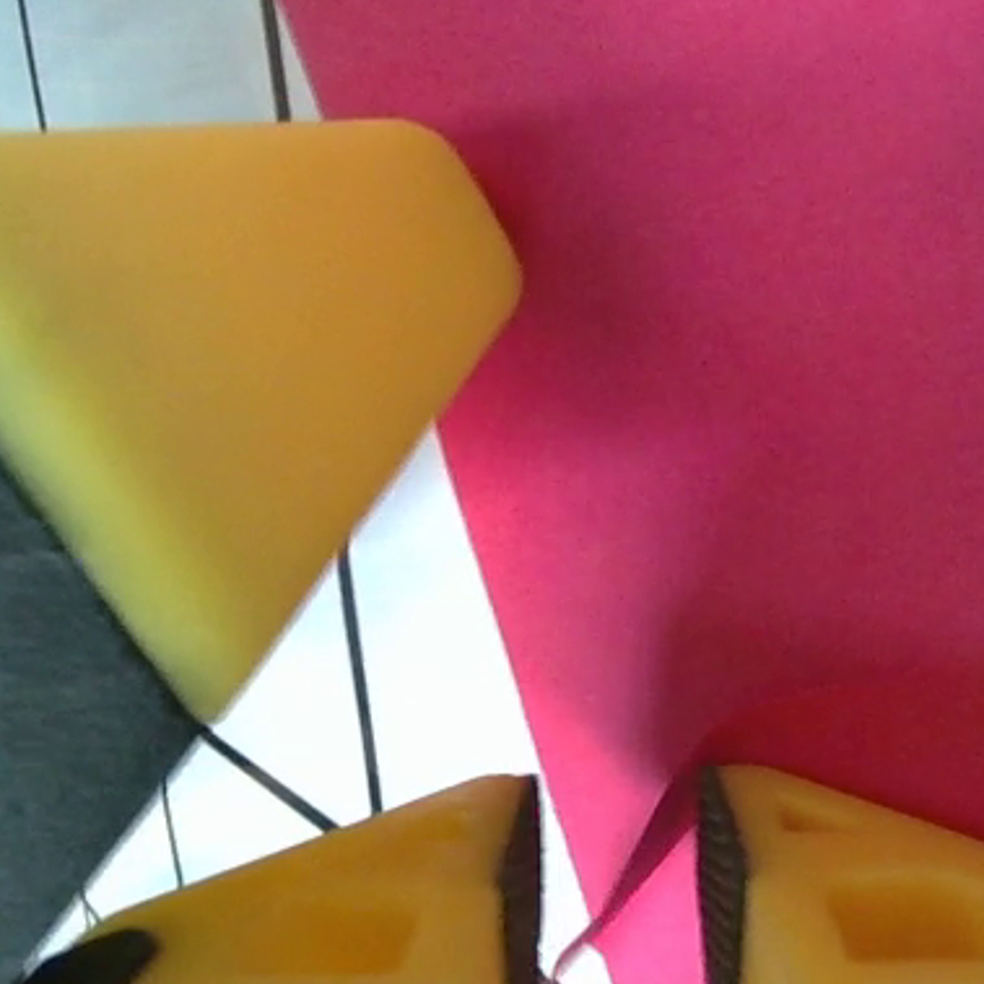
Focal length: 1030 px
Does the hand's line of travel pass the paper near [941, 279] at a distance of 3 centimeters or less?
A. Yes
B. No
B. No
